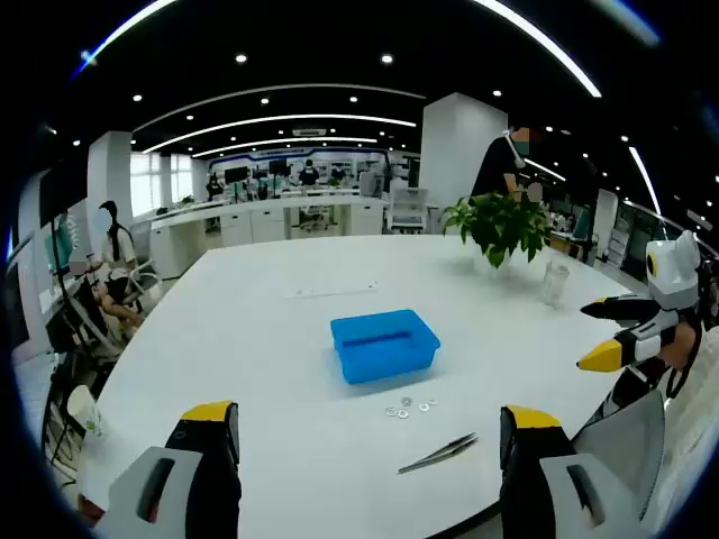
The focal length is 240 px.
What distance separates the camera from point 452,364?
0.405 m

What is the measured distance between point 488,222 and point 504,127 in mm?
3134

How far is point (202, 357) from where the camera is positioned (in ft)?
1.203

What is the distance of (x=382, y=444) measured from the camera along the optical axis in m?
0.265

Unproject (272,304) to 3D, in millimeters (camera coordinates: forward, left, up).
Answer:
(557, 250, -31)

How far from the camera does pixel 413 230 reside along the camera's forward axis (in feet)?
10.110

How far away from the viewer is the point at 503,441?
0.267ft

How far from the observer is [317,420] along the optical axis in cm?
29.2

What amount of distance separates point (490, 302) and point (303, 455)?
1.949ft

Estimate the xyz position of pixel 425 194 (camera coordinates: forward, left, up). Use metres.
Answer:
(2.906, -0.697, 1.290)

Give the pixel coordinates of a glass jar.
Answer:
(553, 282)

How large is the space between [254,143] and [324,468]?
6.840m

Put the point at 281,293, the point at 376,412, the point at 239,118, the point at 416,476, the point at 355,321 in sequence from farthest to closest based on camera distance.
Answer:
the point at 239,118
the point at 281,293
the point at 355,321
the point at 376,412
the point at 416,476

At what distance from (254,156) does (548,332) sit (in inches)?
271.70

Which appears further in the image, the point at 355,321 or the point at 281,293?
the point at 281,293

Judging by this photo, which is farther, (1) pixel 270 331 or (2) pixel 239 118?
(2) pixel 239 118

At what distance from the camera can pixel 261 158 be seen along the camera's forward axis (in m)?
5.086

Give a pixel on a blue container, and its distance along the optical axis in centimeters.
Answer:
(384, 344), 44.8 centimeters

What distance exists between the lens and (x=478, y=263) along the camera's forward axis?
910mm
